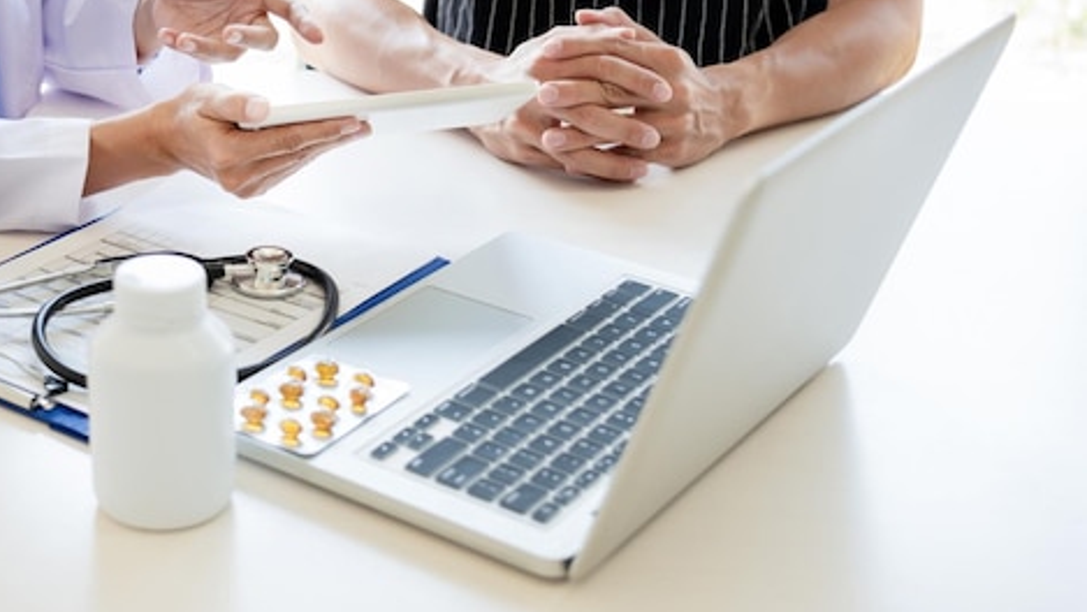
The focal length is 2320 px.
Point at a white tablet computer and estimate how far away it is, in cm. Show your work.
Position in the image: (411, 107)
Opposite edges: (244, 126), (536, 91)
Size in pixels = √((536 - 244)² + (126 - 91)²) = 294 px
Actual size ≈ 16.0 cm
Depth = focal length · actual size / size in pixels = 2320 · 16.0 / 294 = 126.3 cm
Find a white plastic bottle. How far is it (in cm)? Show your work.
Position in the image: (161, 397)
Opposite edges: (158, 256), (163, 527)
Size in pixels = √((163 - 158)² + (527 - 256)²) = 271 px
Actual size ≈ 11.7 cm
Depth = focal length · actual size / size in pixels = 2320 · 11.7 / 271 = 100.2 cm
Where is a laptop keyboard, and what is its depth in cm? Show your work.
Position in the image: (548, 409)
Opposite edges: (436, 483), (689, 300)
Size in pixels = √((689 - 436)² + (483 - 300)²) = 312 px
Actual size ≈ 14.8 cm
Depth = focal length · actual size / size in pixels = 2320 · 14.8 / 312 = 110.1 cm
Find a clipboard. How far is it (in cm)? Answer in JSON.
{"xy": [144, 232], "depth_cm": 132.0}
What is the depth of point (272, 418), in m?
1.095
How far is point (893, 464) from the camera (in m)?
1.107
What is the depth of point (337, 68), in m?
1.643
